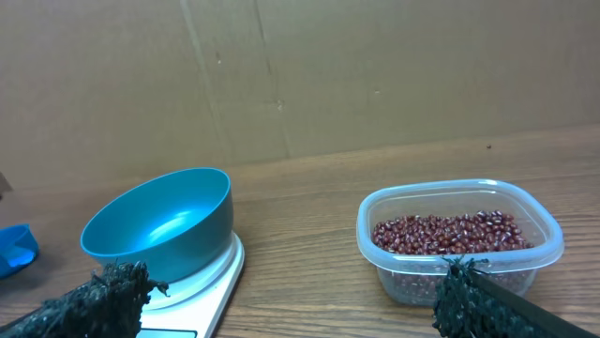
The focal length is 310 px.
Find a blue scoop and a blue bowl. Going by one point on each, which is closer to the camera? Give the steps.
Blue scoop: pixel (20, 249), depth ≈ 46.6 cm
Blue bowl: pixel (163, 226), depth ≈ 40.7 cm
Depths: 40.7 < 46.6
Answer: blue bowl
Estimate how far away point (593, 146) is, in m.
0.460
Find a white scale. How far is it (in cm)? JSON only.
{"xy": [180, 315], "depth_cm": 30.0}
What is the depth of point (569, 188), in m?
0.387
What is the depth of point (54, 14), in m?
0.607
